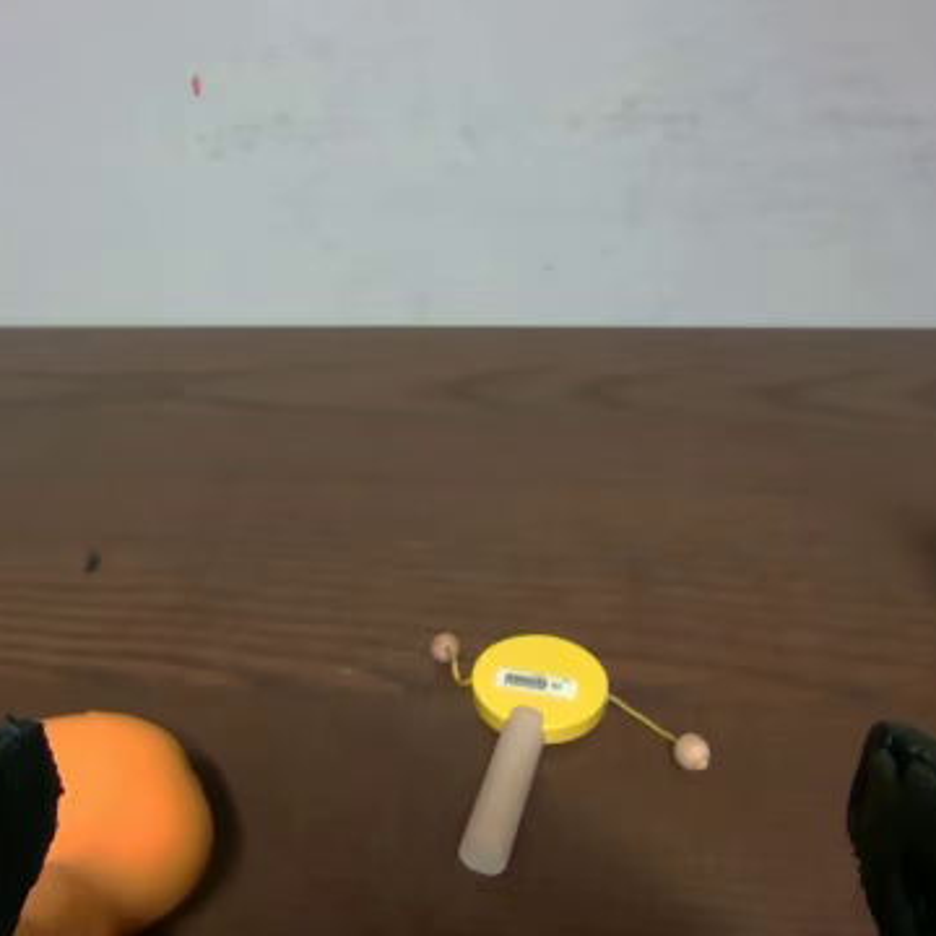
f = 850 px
1. Left or right: where is the barcode label near <523, 679> relative to the jaws?
Right
2. How far is the barcode label near <523, 679> in front of your fingers, counting only the direction they point? [millimeters]
174 mm
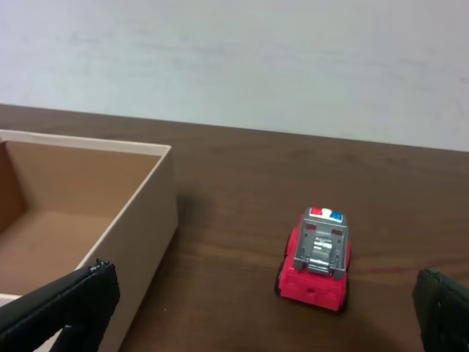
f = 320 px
3. Left or right: where is the red toy near <312, 280> relative to the jaws?
Right
4. How far is the red toy near <312, 280> in front of your fingers, counting only the direction they point? [millimeters]
119 mm
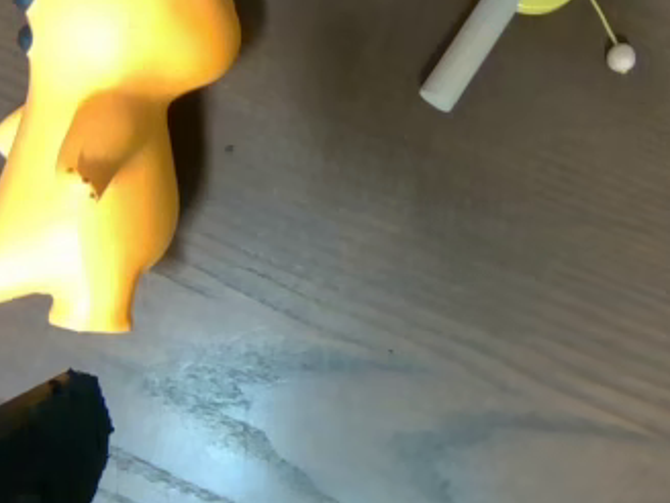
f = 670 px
5. Left or right: where is the yellow dinosaur near <129, 11> relative to the jaws?
Left
6. How far is the yellow dinosaur near <129, 11> in front of your fingers, counting only the direction they point? [millimeters]
142 mm
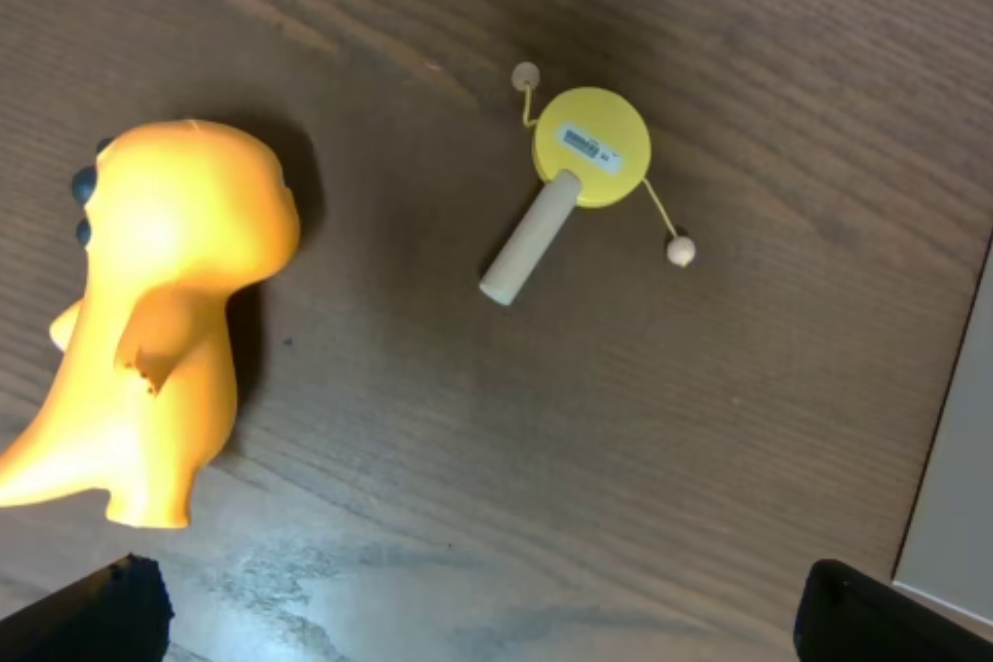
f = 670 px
7. Left or right: where is the barcode label near <575, 139> relative to the jaws?
Right
8. How far is the barcode label near <575, 139> in front of your fingers, counting only the direction they point? [millimeters]
218 mm
